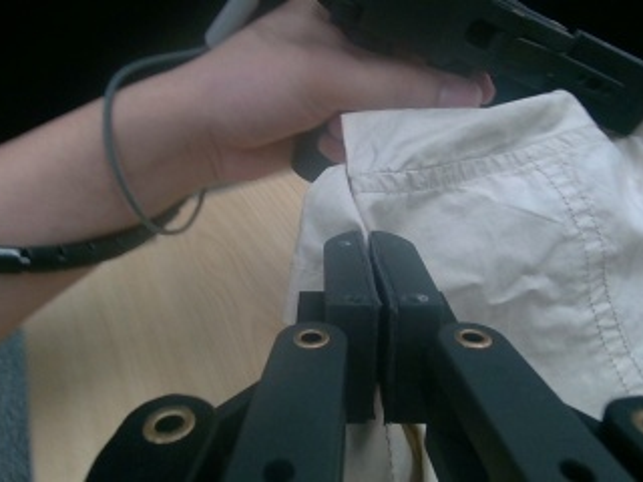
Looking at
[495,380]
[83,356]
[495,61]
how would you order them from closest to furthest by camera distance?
1. [495,380]
2. [495,61]
3. [83,356]

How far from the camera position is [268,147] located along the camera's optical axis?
20.5 cm

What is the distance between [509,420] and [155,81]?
0.183 metres

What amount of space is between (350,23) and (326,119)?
0.041 meters

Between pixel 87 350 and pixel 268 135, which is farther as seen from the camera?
pixel 87 350

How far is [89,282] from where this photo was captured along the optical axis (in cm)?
29.3

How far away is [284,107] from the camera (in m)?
0.173

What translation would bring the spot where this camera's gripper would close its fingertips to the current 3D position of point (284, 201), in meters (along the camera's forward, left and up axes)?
(0.256, 0.042, 0.039)

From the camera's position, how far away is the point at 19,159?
0.182 metres

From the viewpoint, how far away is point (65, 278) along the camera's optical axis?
20.2cm

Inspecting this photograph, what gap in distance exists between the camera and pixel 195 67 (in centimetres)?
18.0

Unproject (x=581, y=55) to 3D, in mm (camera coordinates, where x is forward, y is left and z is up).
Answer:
(149, -90, 64)

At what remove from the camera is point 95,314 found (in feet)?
0.895

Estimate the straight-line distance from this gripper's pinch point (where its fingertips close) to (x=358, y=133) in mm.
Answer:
64

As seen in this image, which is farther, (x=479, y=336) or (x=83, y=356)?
(x=83, y=356)

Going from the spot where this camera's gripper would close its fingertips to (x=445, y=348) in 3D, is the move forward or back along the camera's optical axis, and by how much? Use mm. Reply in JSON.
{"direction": "back", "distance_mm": 43}

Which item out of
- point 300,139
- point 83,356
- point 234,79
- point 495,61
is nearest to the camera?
point 495,61

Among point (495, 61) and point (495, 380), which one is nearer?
point (495, 380)

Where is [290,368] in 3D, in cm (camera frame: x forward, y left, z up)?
(6.3, 0.4, -1.9)

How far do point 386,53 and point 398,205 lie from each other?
0.225 feet

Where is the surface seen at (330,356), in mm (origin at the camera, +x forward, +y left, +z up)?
(66, -1, -18)

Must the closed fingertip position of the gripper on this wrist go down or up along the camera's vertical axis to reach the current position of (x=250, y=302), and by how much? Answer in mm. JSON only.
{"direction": "down", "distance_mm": 33}

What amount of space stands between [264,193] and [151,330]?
15.6cm

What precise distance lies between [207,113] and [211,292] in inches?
5.54

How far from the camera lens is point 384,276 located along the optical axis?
0.088m

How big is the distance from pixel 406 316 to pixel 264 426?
0.034 meters

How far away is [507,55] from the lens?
0.449 ft
